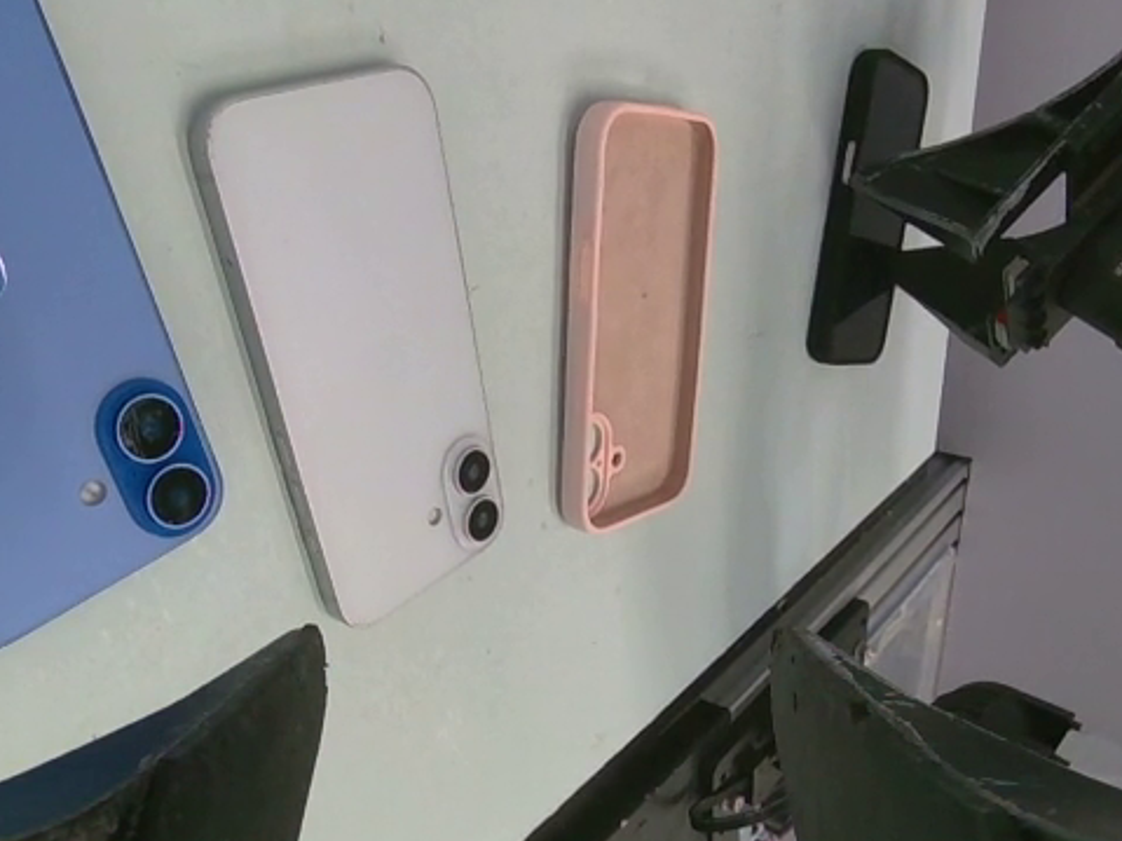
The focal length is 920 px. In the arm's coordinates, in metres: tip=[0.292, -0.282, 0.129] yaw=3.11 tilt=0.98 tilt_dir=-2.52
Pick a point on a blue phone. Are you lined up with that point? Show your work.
Blue phone: pixel (3, 439)
Where the gripper would land if lowered straight down: (191, 513)
Error right in the image ≈ -0.037 m
Error up in the image ≈ 0.026 m
Image right, in the arm's axes = (cos(yaw), sin(yaw)) = (cos(3.11), sin(3.11)) = (-1.000, 0.032)
Image up, in the arm's axes = (-sin(yaw), cos(yaw)) = (-0.032, -1.000)
Move = error right × image right + error up × image up = -0.037 × (-1.000, 0.032) + 0.026 × (-0.032, -1.000) = (0.036, -0.027) m
New position = tip + move = (0.292, -0.282) + (0.036, -0.027) = (0.328, -0.309) m
Length of the move = √(0.036² + (-0.027)²) = 0.045 m
Lined up (within 0.02 m)? 0.045 ≥ 0.02, so no
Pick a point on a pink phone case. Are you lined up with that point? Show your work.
Pink phone case: pixel (645, 158)
Where the gripper would land if lowered straight down: (191, 513)
Error right in the image ≈ 0.185 m
Error up in the image ≈ 0.083 m
Image right, in the arm's axes = (cos(yaw), sin(yaw)) = (cos(3.11), sin(3.11)) = (-1.000, 0.032)
Image up, in the arm's axes = (-sin(yaw), cos(yaw)) = (-0.032, -1.000)
Move = error right × image right + error up × image up = 0.185 × (-1.000, 0.032) + 0.083 × (-0.032, -1.000) = (-0.188, -0.077) m
New position = tip + move = (0.292, -0.282) + (-0.188, -0.077) = (0.104, -0.359) m
Length of the move = √((-0.188)² + (-0.077)²) = 0.203 m
Lined up (within 0.02 m)? 0.203 ≥ 0.02, so no
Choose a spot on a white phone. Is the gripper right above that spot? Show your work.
White phone: pixel (322, 176)
Where the gripper would land if lowered straight down: (191, 513)
Error right in the image ≈ 0.047 m
Error up in the image ≈ 0.076 m
Image right, in the arm's axes = (cos(yaw), sin(yaw)) = (cos(3.11), sin(3.11)) = (-1.000, 0.032)
Image up, in the arm's axes = (-sin(yaw), cos(yaw)) = (-0.032, -1.000)
Move = error right × image right + error up × image up = 0.047 × (-1.000, 0.032) + 0.076 × (-0.032, -1.000) = (-0.049, -0.074) m
New position = tip + move = (0.292, -0.282) + (-0.049, -0.074) = (0.243, -0.356) m
Length of the move = √((-0.049)² + (-0.074)²) = 0.089 m
Lined up (within 0.02 m)? 0.089 ≥ 0.02, so no
